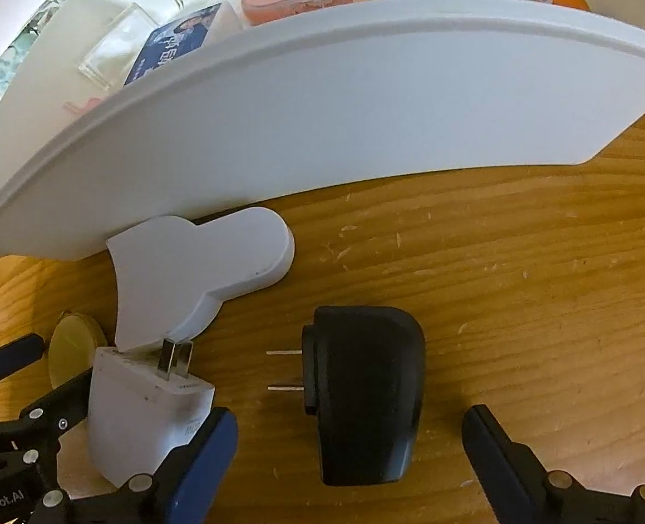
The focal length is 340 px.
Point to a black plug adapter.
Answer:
[365, 393]

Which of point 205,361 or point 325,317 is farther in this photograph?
point 205,361

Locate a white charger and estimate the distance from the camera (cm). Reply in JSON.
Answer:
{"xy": [145, 415], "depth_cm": 10.5}

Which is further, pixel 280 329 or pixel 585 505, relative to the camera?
pixel 280 329

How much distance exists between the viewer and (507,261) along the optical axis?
11.6 cm

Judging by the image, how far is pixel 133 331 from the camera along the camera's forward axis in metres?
0.124

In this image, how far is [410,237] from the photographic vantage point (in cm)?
12.7

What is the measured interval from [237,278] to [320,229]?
0.037m

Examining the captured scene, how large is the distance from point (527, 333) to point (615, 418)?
0.058 metres

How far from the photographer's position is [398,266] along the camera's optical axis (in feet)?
0.412

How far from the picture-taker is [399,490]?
0.106 meters

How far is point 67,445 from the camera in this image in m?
0.128

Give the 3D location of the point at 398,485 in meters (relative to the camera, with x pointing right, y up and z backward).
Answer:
(0.027, -0.083, -0.106)

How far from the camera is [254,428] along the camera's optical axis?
0.124 meters

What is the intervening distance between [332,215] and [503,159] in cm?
7.1

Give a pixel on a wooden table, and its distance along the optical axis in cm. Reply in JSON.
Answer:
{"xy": [569, 287], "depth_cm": 10.7}

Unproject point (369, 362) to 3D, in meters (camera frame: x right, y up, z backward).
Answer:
(0.014, -0.029, -0.097)

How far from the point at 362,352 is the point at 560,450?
0.299 feet

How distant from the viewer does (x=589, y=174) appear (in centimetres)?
11.4
